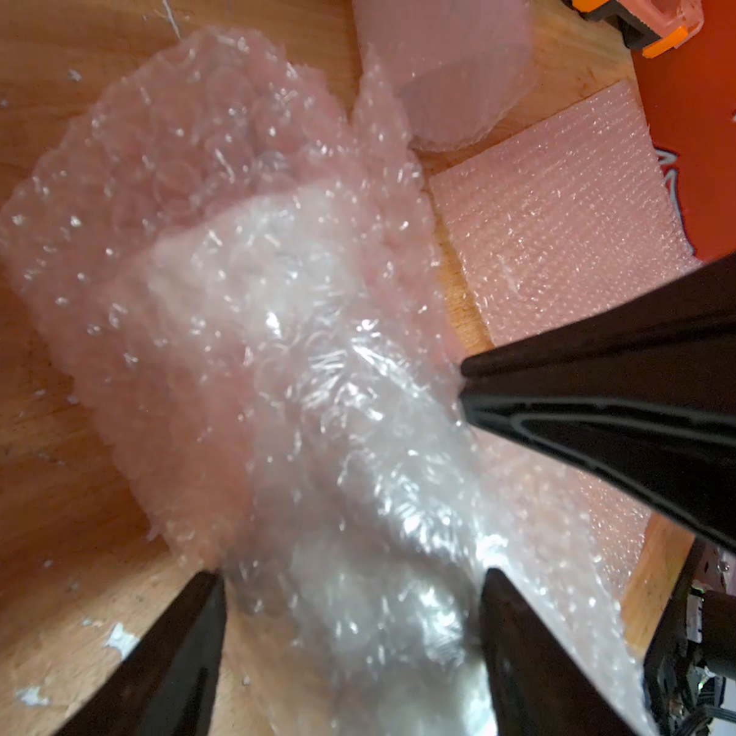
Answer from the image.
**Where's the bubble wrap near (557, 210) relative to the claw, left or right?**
Right

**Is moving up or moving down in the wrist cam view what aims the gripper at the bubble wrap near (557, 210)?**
Up

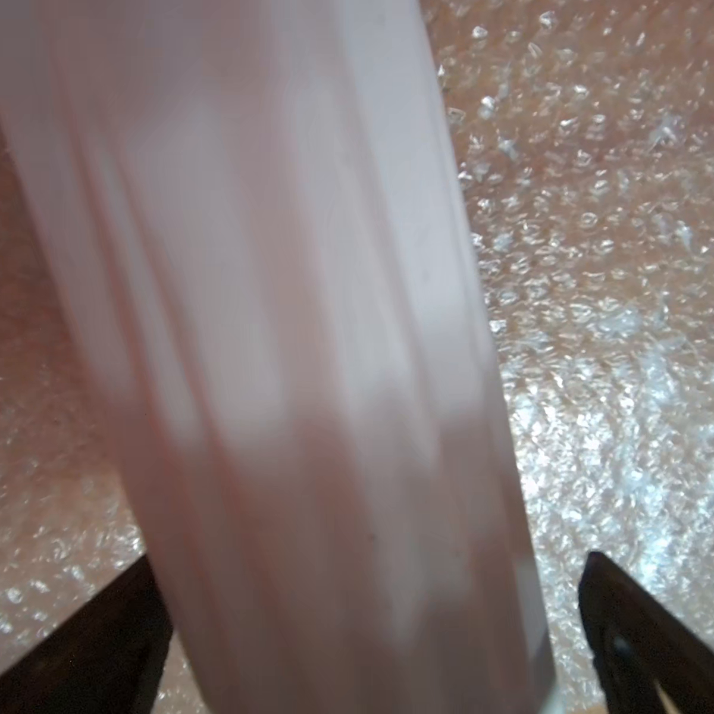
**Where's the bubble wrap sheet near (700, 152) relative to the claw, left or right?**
Right

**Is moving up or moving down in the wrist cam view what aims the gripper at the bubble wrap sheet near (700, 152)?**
Up

